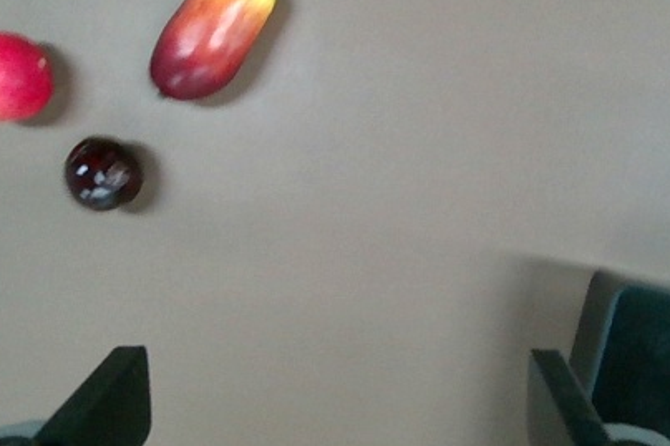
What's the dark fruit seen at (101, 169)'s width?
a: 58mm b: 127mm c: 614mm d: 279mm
a: 58mm
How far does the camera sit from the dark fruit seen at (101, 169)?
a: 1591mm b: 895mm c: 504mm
c: 504mm
